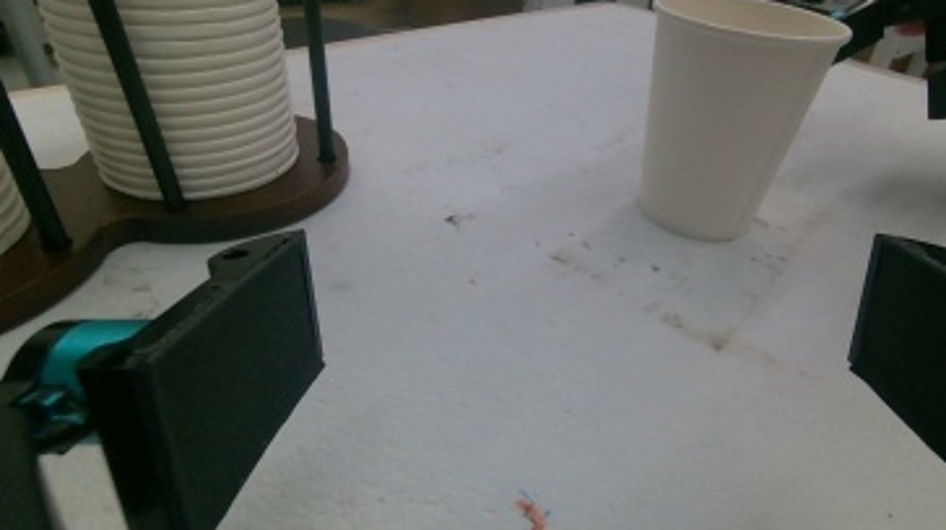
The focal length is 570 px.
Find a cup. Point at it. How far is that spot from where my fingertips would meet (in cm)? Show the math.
Where the fingertips would meet: pixel (581, 283), depth ≈ 11.4 cm
Cup: pixel (728, 113), depth ≈ 21.3 cm
Forward = object depth - fingertip depth = 21.3 - 11.4 = 9.9 cm
Right of the fingertips ≈ 6.4 cm
Down from the fingertips ≈ -5.8 cm
Distance = √(forward² + right² + down²) = √(9.9² + 6.4² + (-5.8)²) = 13.1 cm
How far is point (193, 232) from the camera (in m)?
0.210
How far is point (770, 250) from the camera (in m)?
0.248
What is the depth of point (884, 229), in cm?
27.6
